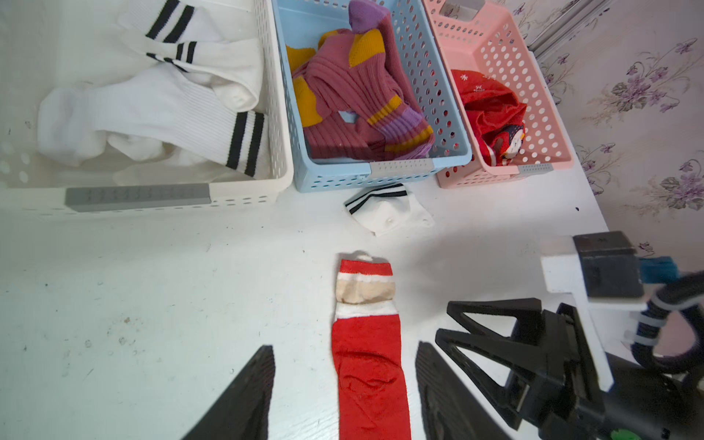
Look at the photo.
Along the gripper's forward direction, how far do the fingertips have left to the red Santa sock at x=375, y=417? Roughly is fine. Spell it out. Seventy-eight millimetres
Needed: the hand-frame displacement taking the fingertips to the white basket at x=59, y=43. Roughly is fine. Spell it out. Two hundred eighty-nine millimetres to the left, one hundred twenty-two millimetres up and two hundred thirty-three millimetres forward
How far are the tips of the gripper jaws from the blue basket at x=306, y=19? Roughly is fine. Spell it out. Four hundred thirty-three millimetres
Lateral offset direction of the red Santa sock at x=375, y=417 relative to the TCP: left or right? Right
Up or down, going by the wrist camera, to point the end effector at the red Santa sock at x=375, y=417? Down
